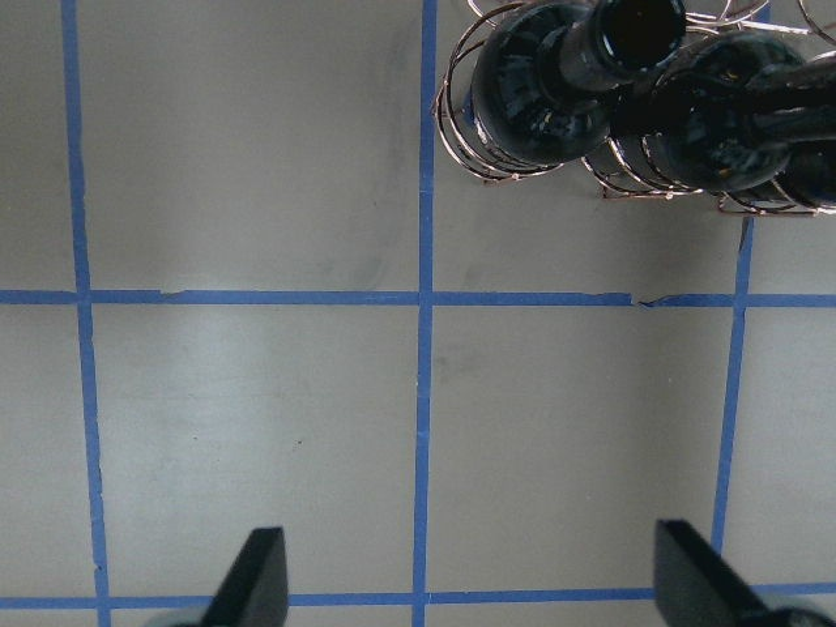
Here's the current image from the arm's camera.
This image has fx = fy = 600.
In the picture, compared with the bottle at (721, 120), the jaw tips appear lower.
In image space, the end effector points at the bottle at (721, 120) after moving up.
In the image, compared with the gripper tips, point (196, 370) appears higher.
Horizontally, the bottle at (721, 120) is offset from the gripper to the right.
